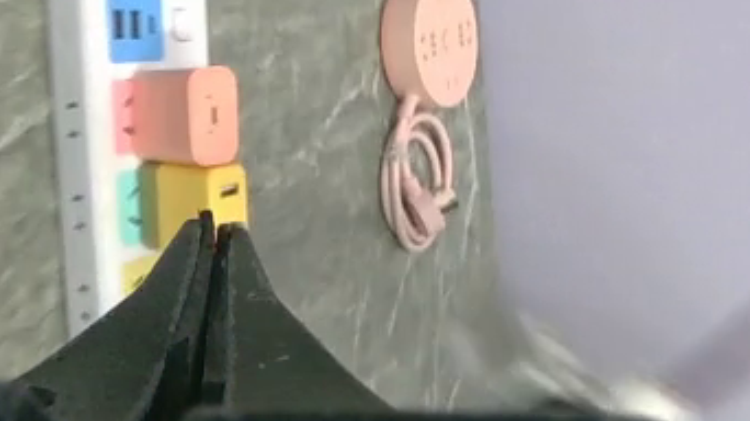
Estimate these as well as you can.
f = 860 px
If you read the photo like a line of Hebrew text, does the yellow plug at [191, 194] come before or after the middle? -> After.
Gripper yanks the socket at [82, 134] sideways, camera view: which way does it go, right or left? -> Right.
